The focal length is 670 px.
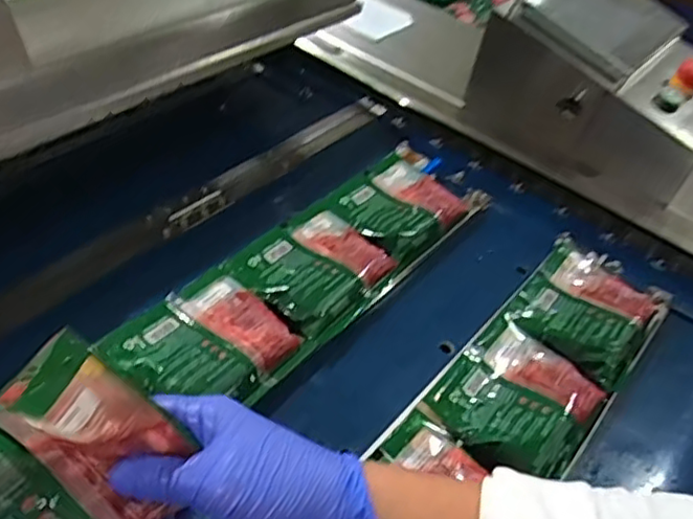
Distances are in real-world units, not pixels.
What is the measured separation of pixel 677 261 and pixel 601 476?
0.34m

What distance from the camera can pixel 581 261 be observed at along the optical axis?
0.76 m

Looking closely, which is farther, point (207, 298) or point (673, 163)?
point (673, 163)

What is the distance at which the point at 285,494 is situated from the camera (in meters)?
0.33

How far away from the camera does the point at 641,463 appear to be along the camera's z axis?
2.010ft

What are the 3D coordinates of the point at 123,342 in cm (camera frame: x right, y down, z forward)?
(-19.1, 7.1, 56.6)

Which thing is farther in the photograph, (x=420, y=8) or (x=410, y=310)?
(x=420, y=8)

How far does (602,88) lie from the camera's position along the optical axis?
2.745ft

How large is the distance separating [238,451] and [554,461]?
0.33 meters

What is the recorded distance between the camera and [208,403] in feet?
1.13

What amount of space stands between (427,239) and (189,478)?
475mm

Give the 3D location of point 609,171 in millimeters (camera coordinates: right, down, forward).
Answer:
(334, -112, 875)

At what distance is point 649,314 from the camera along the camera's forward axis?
71.5 centimetres

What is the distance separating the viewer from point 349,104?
971 mm

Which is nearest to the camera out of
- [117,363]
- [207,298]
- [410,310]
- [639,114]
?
[117,363]

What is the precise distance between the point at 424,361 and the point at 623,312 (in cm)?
22.2

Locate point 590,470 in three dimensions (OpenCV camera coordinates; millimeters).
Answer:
(212, 184, 594)

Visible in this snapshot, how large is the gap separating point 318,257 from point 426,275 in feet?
0.40

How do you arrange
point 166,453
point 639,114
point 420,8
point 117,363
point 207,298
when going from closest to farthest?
point 166,453
point 117,363
point 207,298
point 639,114
point 420,8

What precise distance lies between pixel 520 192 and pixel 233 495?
672mm

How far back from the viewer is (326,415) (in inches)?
23.85

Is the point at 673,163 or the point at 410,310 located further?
the point at 673,163

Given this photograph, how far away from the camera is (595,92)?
0.84m
